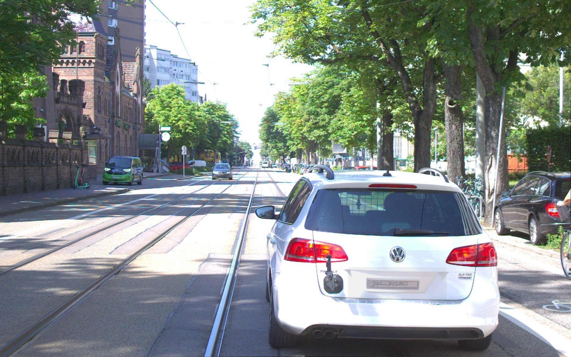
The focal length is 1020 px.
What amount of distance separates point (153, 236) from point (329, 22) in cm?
2361

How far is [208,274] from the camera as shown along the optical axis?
13287 millimetres

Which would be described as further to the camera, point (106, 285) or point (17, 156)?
point (17, 156)

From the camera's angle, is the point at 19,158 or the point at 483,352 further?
the point at 19,158

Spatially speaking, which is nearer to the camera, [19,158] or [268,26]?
[19,158]

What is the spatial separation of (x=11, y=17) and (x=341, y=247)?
3223 cm

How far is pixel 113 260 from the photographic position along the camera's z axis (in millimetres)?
15075

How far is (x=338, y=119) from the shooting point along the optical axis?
7789 centimetres

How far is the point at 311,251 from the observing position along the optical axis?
6956 mm

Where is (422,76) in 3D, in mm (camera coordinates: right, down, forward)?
(5493, -3849, 40254)

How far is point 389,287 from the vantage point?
6.85 m

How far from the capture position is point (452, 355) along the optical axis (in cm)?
677

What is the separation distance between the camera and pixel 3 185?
3821cm

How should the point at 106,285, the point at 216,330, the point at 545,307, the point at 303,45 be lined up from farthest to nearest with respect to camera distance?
the point at 303,45, the point at 106,285, the point at 545,307, the point at 216,330

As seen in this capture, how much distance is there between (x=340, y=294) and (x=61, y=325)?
3463 millimetres

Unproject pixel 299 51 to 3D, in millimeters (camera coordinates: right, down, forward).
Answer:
(746, -5584, 46572)

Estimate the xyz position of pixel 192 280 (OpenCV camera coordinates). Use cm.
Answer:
(-114, 131, 1274)

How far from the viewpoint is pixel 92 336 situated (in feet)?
28.2

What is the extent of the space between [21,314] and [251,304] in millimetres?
2347

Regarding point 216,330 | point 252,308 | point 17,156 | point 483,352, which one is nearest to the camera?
point 483,352

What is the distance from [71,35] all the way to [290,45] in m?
11.8

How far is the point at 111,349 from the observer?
26.5 feet

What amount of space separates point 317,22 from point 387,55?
765 cm
